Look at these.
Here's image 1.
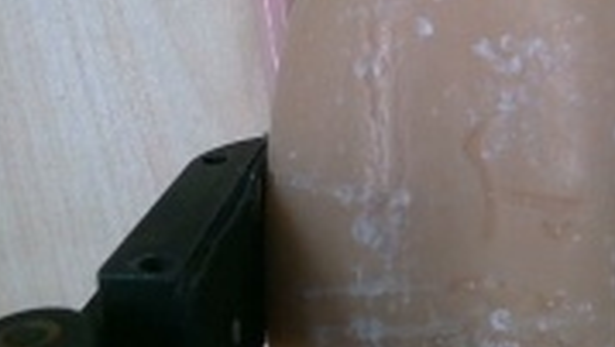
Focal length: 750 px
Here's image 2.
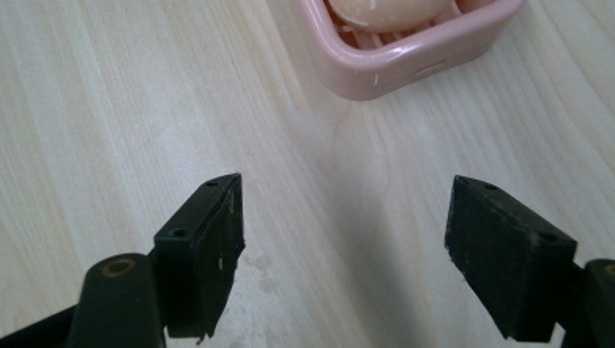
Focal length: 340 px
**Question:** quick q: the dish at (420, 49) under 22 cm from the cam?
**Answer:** yes

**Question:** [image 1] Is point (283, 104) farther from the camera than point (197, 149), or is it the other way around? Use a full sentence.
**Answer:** As for point (283, 104) and point (197, 149), the farther away is point (197, 149).

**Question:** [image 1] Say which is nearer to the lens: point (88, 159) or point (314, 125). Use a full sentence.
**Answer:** The nearer to the camera, of point (88, 159) and point (314, 125), is point (314, 125).

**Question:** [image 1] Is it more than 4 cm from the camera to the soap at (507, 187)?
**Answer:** yes

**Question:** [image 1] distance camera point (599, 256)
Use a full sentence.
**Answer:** Seen from the camera, point (599, 256) lies at a depth of 7.1 cm.

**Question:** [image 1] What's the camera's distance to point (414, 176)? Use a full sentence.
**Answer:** Point (414, 176) appears at a camera distance of 7.4 cm.

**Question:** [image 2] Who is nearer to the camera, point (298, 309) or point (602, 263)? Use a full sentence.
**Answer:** Looking at point (298, 309) and point (602, 263), the camera sits closer to point (602, 263).

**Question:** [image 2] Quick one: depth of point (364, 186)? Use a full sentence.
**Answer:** The photo places point (364, 186) at a depth of 15.5 cm.

